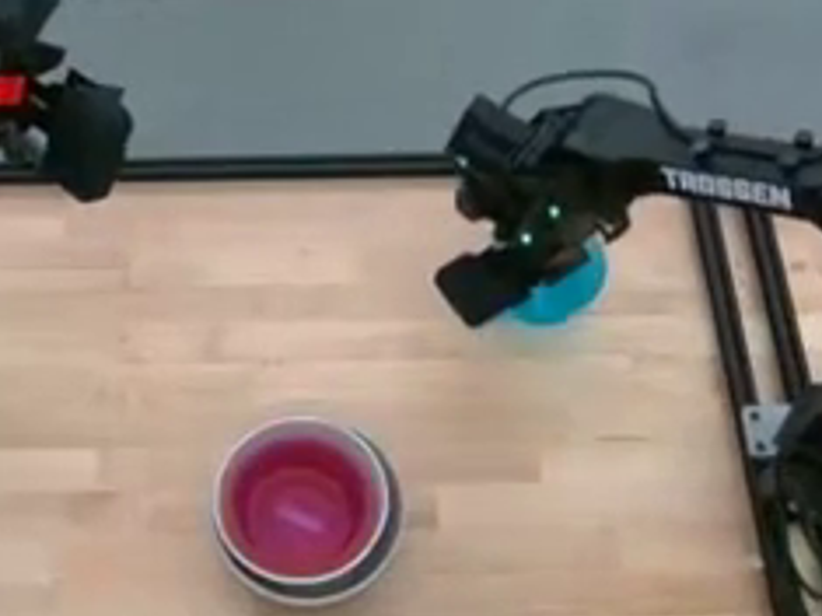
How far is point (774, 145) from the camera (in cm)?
74.5
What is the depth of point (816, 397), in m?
0.922
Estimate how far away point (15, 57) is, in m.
0.640
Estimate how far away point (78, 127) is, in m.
0.646
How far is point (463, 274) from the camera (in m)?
0.963
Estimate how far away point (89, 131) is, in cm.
64.2
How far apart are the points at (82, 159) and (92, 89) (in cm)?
4.4
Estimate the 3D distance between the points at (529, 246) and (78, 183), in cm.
43.8
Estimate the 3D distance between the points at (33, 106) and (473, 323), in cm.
45.1
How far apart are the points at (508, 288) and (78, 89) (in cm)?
46.4
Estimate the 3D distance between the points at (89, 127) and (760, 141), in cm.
44.8
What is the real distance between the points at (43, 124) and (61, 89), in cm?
2.3
